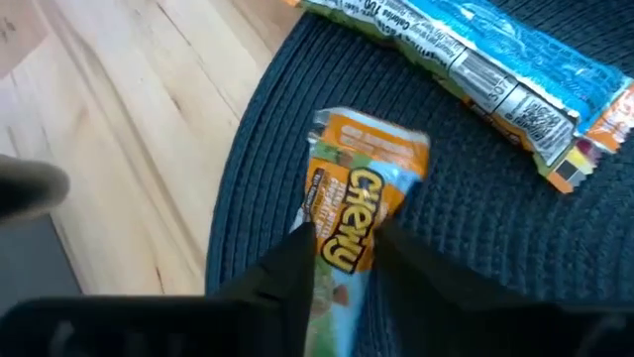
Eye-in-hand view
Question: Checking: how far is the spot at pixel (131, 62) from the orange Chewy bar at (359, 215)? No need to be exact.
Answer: About 15 centimeters.

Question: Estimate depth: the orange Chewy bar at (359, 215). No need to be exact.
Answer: About 10 centimeters.

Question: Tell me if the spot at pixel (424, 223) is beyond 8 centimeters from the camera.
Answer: Yes.

